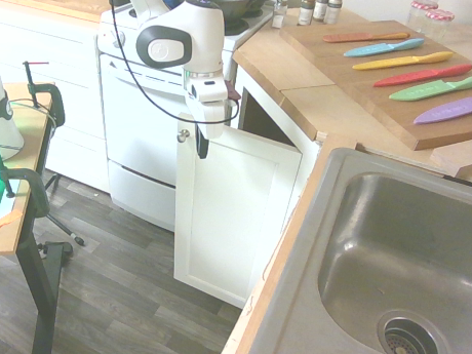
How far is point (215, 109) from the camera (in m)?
0.809
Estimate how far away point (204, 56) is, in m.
0.804
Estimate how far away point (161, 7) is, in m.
0.860
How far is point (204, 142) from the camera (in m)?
0.935
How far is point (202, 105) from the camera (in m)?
0.806
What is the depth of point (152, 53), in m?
0.780
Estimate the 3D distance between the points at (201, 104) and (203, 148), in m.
0.164
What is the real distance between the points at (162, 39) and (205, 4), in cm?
10.6
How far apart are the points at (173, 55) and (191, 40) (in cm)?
4.4
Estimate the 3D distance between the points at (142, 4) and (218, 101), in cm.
26.3
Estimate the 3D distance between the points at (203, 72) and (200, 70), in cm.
0.8
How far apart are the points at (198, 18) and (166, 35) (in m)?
0.069
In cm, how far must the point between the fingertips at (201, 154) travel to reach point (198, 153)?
1.6
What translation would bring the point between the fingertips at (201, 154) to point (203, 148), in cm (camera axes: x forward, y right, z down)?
-2.1, 0.4, -1.4
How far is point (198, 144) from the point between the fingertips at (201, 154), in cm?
3.8
